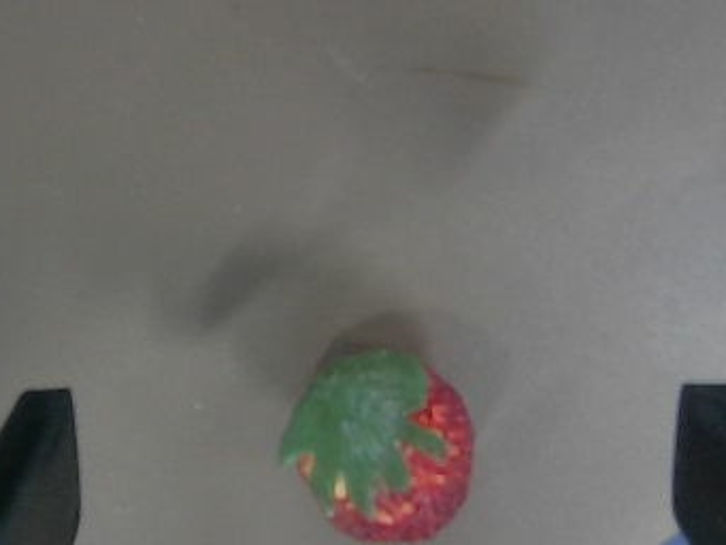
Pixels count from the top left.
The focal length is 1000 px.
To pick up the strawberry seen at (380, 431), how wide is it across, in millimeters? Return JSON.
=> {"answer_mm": 31}
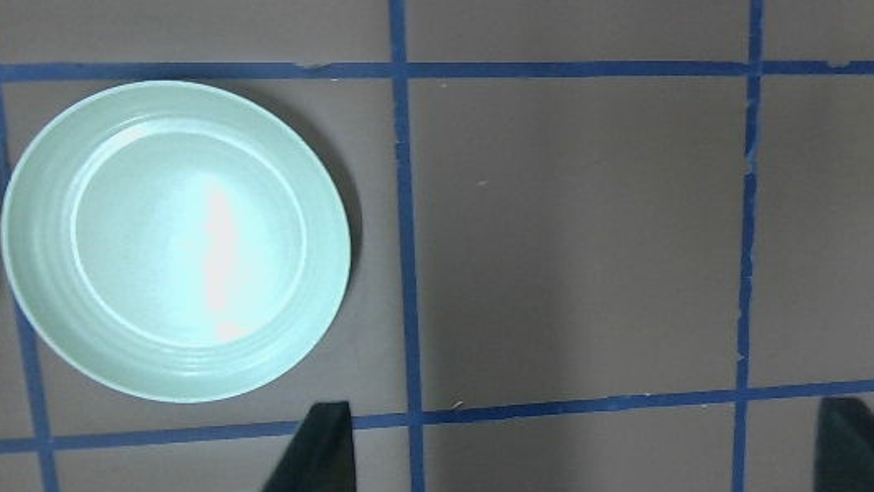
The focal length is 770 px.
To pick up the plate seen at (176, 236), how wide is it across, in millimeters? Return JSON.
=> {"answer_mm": 199}
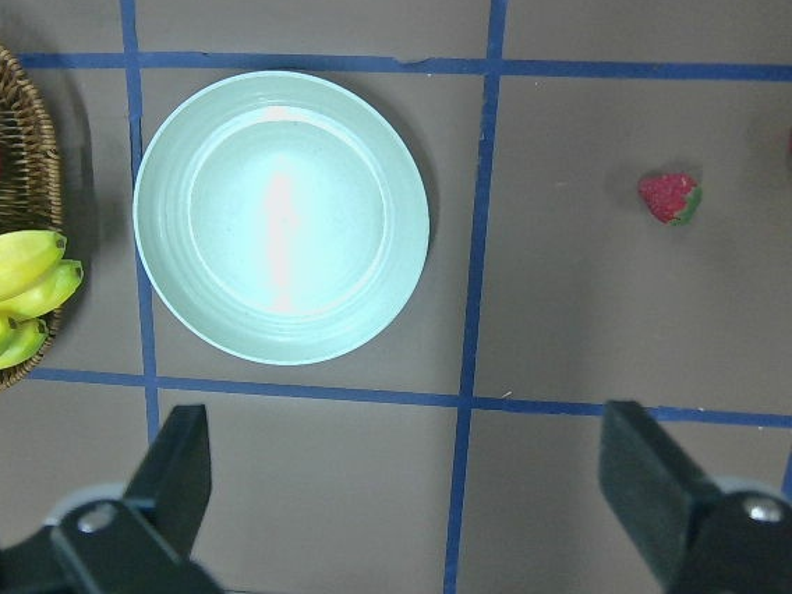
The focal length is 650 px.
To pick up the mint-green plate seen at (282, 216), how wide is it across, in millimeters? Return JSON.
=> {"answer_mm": 196}
